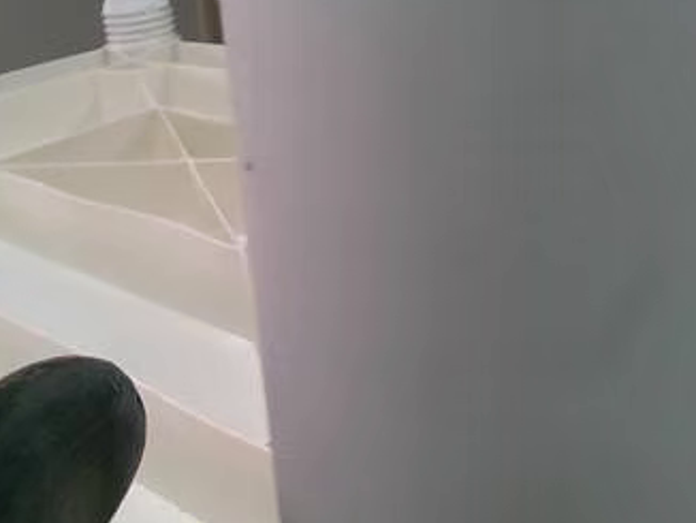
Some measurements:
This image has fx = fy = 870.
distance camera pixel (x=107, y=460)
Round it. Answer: 0.08 metres
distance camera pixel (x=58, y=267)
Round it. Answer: 0.30 metres
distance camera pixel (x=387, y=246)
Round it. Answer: 0.05 metres
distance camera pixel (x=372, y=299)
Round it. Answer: 0.06 metres
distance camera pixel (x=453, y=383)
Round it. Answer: 0.05 metres
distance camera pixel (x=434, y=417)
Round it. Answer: 0.06 metres
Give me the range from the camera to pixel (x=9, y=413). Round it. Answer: 0.07 metres
